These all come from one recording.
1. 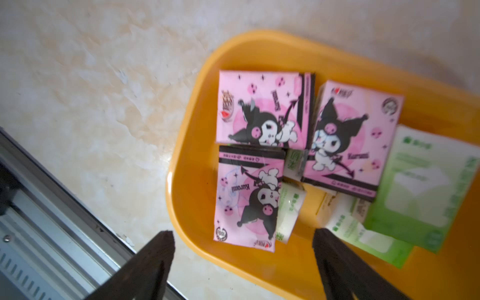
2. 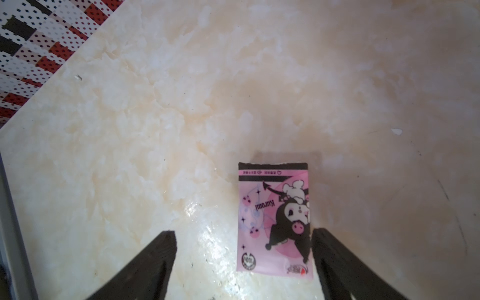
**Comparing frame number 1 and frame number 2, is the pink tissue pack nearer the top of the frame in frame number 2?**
No

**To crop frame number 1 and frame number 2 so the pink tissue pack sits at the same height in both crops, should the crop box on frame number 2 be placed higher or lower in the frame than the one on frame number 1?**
Lower

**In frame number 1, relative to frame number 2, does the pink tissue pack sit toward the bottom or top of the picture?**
Top

